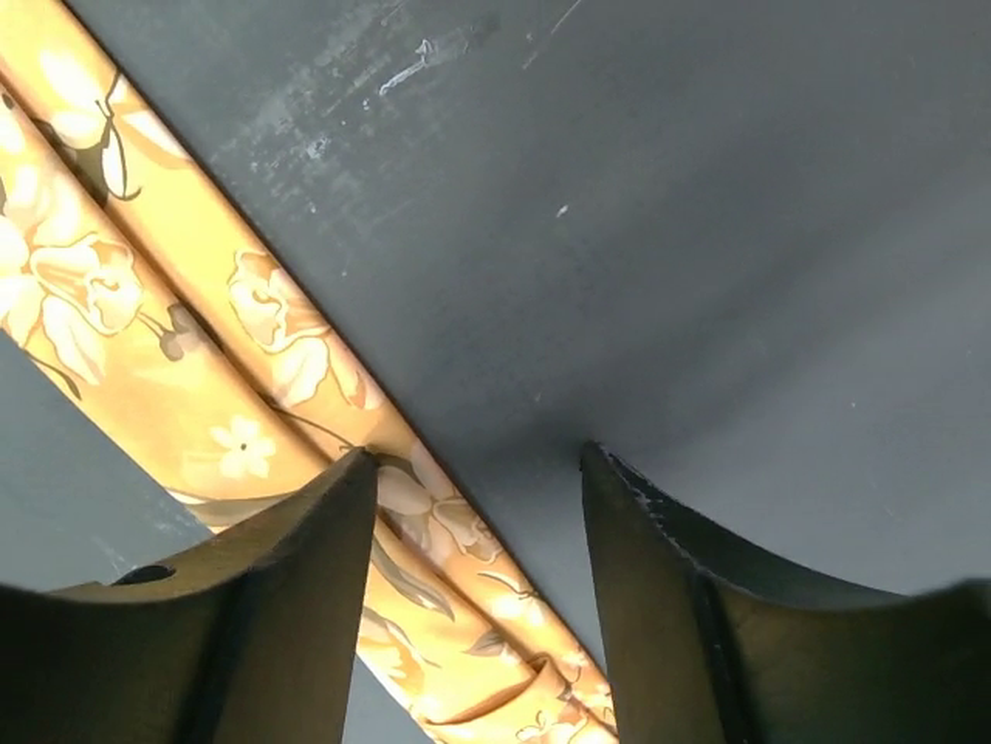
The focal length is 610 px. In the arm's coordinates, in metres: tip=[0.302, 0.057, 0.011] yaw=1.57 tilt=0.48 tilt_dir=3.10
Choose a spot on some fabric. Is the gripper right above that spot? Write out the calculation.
Fabric: pixel (149, 303)
Spot straight below the gripper: (480, 456)
Gap right in the image ≈ -0.074 m
Gap up in the image ≈ 0.040 m
Image right, in the arm's axes = (cos(yaw), sin(yaw)) = (cos(1.57), sin(1.57)) = (0.001, 1.000)
Image up, in the arm's axes = (-sin(yaw), cos(yaw)) = (-1.000, 0.001)
Move = gap right · image right + gap up · image up = -0.074 · (0.001, 1.000) + 0.040 · (-1.000, 0.001) = (-0.040, -0.074) m
Goal = tip + move = (0.302, 0.057) + (-0.040, -0.074) = (0.262, -0.017) m
Length of the move = √((-0.040)² + (-0.074)²) = 0.084 m
Lined up (within 0.02 m)? 0.084 ≥ 0.02, so no
